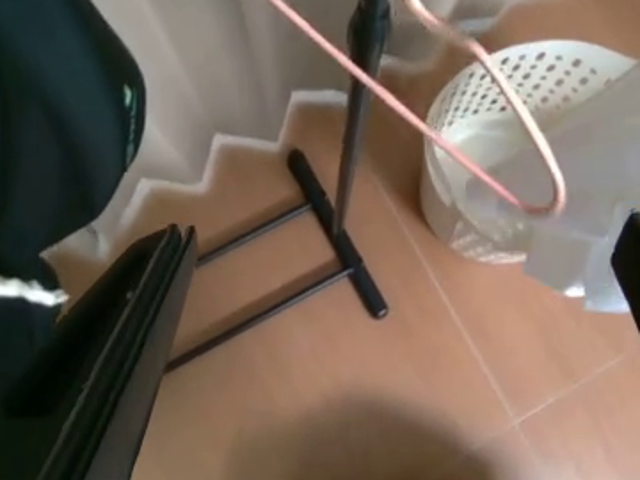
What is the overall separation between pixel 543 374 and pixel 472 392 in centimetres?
16.2

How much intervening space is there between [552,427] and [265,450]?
0.604 metres

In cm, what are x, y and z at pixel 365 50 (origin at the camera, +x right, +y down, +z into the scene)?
(3.8, -15.4, 48.1)

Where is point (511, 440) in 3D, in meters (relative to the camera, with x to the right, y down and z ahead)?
(0.403, 0.422, 1.182)

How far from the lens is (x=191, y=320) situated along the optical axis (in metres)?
1.229

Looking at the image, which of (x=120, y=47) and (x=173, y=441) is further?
(x=173, y=441)

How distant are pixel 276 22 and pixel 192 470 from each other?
0.859m

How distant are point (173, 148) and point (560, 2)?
1023 millimetres

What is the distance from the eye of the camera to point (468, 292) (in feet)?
4.115

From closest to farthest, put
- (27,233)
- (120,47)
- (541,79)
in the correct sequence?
(27,233)
(120,47)
(541,79)

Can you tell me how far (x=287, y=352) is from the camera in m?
1.222

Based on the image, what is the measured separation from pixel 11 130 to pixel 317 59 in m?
0.819

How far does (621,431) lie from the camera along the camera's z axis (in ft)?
3.890

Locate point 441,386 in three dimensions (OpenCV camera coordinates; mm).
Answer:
(258, 311, 1207)

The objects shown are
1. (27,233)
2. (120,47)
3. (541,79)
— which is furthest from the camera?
(541,79)

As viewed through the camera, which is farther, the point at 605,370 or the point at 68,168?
the point at 605,370

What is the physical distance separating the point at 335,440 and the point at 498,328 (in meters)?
0.424

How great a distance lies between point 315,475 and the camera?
1.166 metres

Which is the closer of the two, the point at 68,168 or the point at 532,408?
the point at 68,168

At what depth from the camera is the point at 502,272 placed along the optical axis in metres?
1.264

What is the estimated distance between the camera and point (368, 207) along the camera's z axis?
1298 millimetres

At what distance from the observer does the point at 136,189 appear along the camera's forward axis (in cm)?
129.7

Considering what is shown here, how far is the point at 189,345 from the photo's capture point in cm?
122.0
